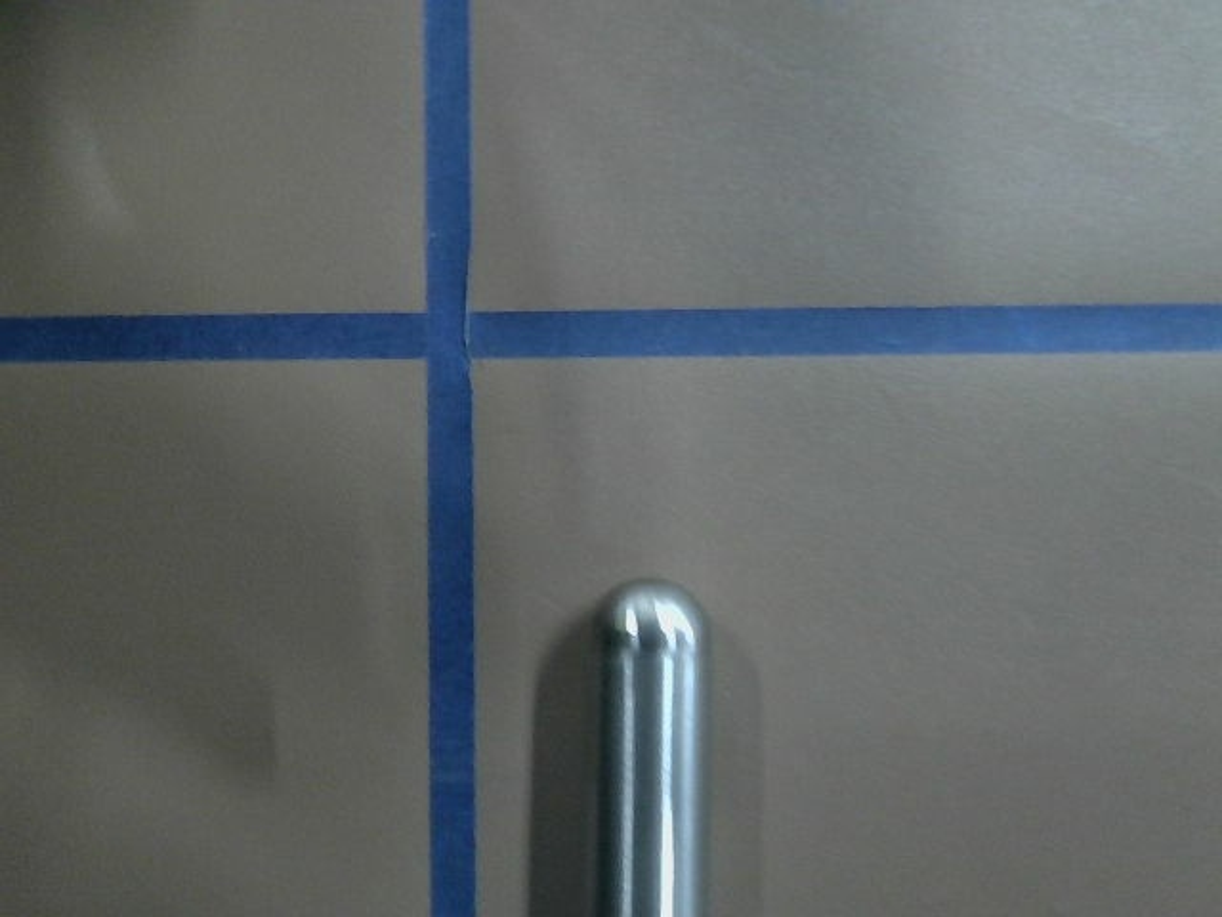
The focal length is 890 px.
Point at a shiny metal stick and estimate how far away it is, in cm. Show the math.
Position in the image: (652, 625)
Edges: (599, 748), (702, 749)
Size in the image = √((702 − 599)² + (749 − 748)²) = 103 px
True size ≈ 2.0 cm
Depth = focal length × true size ÷ size in the image = 890 × 2.0 ÷ 103 = 17.3 cm
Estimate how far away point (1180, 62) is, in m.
0.18
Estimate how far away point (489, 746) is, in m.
0.19
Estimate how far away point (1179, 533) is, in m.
0.18
